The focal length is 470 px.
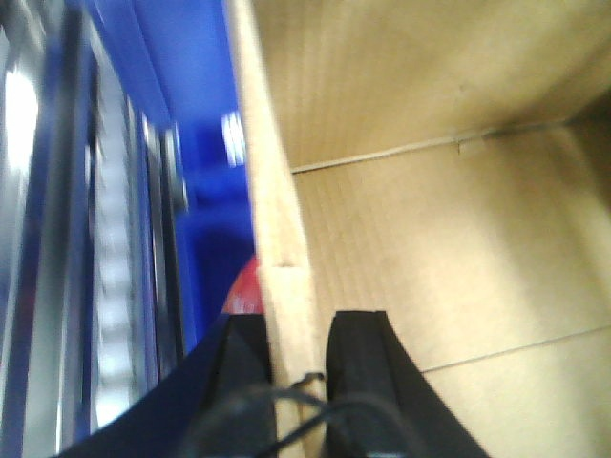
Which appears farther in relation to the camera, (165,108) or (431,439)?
(165,108)

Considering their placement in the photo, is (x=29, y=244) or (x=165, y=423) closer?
(x=165, y=423)

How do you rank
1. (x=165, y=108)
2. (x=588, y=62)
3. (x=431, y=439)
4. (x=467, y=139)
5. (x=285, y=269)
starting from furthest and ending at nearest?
1. (x=165, y=108)
2. (x=467, y=139)
3. (x=588, y=62)
4. (x=285, y=269)
5. (x=431, y=439)

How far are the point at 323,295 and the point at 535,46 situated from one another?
187 mm

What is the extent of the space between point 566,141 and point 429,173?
10.9 cm

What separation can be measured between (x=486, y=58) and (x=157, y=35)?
9.89 inches

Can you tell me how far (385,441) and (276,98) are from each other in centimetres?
21.5

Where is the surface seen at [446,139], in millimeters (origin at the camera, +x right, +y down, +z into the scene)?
(109, -49, 340)

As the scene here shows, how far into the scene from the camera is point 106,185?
0.459m

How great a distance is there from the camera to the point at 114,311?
0.394 meters

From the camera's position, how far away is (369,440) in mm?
67

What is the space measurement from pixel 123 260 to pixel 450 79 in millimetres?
305

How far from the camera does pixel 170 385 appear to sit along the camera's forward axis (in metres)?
0.078

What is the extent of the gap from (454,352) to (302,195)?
13.8 centimetres

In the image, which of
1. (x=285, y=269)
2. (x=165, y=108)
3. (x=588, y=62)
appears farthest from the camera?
(x=165, y=108)

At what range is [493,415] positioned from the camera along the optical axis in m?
0.275

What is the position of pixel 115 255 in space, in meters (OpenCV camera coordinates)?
(-0.158, 0.042, 0.420)

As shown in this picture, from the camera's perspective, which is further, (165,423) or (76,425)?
(76,425)

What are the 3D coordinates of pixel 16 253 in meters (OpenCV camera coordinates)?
(-0.224, 0.037, 0.385)

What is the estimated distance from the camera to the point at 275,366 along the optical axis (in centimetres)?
8.7

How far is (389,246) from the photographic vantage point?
0.309 m

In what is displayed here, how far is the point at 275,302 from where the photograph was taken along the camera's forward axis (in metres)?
0.086

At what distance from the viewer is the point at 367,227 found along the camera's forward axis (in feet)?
1.028
